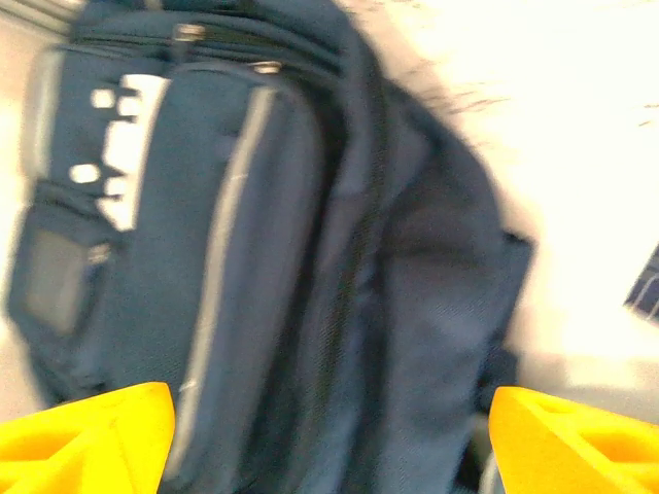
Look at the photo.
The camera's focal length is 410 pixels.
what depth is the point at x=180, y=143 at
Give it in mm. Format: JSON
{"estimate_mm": 238}
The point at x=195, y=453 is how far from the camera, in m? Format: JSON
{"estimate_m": 0.223}
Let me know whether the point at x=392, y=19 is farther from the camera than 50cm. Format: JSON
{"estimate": false}
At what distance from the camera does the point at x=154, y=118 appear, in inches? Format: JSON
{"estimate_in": 10.1}
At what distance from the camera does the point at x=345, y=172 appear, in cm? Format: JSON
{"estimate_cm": 15.5}
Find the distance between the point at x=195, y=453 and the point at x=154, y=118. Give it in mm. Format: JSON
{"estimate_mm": 202}
